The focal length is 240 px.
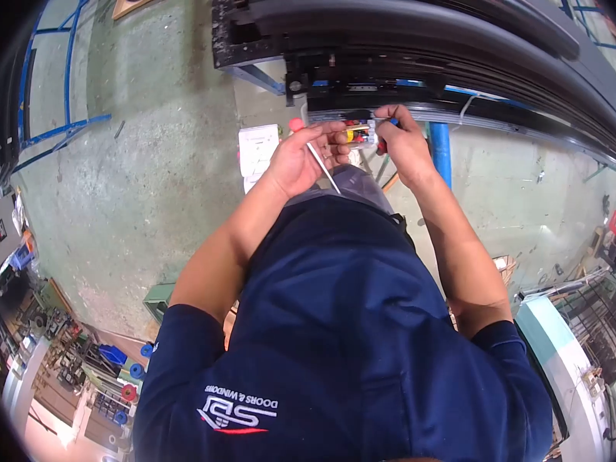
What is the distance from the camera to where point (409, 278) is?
257 mm

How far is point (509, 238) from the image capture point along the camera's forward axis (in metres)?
1.434

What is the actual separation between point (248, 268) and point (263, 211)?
0.090 m

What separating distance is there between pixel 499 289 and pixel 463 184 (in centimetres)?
130.8

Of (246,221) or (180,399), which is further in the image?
(246,221)

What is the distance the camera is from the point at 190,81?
1.009m

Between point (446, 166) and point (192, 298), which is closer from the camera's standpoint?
point (192, 298)

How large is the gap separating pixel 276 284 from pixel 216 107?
119.4cm

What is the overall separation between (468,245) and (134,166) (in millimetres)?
1760

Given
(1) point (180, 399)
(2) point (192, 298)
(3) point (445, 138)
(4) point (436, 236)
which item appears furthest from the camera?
(3) point (445, 138)

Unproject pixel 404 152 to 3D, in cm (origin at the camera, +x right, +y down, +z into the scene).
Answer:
(13.1, -10.8, 29.4)

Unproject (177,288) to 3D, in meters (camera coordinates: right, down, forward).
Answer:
(-0.190, 0.082, 0.300)

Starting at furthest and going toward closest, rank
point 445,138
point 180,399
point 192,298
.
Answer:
1. point 445,138
2. point 192,298
3. point 180,399

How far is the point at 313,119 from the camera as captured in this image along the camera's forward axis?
433 mm

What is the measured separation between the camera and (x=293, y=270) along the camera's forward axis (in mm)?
270

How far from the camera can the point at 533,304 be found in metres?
1.664

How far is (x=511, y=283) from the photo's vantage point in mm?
1712

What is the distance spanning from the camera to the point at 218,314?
0.319 m

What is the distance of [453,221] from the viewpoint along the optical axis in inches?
11.48

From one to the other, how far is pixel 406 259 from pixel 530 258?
7.864ft

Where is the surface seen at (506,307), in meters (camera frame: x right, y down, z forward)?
(0.291, 0.112, 0.244)

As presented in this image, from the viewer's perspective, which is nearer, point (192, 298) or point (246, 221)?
point (192, 298)

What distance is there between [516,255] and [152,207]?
9.865 ft
